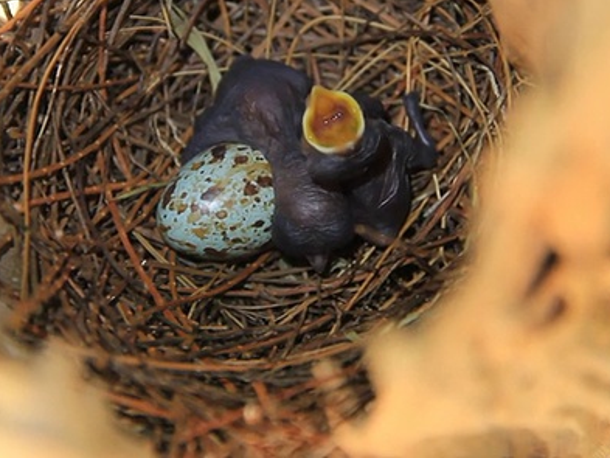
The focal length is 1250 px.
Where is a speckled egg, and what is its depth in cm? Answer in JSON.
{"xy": [219, 204], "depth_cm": 22.7}
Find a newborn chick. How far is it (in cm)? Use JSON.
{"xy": [278, 137], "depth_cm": 23.7}
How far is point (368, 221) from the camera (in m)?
0.236
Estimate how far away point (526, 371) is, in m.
0.175
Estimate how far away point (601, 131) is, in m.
0.160
